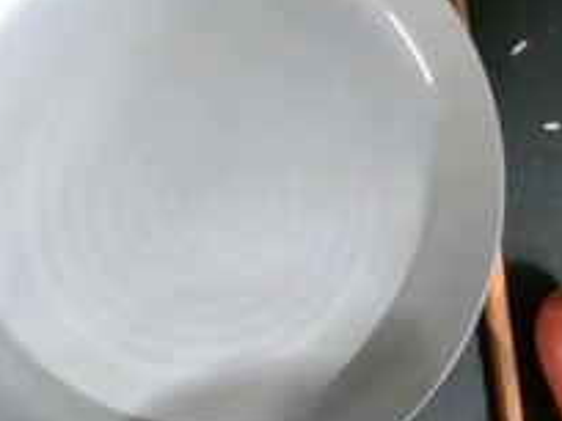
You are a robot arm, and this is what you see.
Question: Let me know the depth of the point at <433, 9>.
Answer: 27.8 centimeters

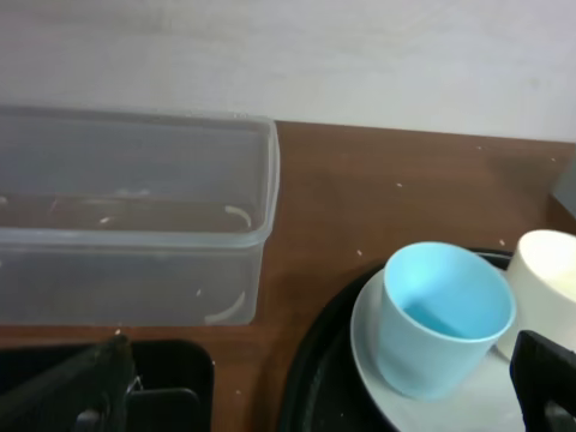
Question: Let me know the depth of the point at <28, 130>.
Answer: 37.9 centimeters

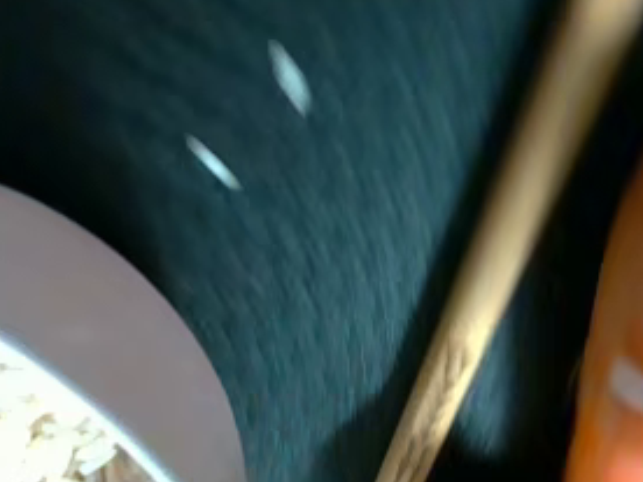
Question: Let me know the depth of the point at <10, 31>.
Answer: 9.6 centimeters

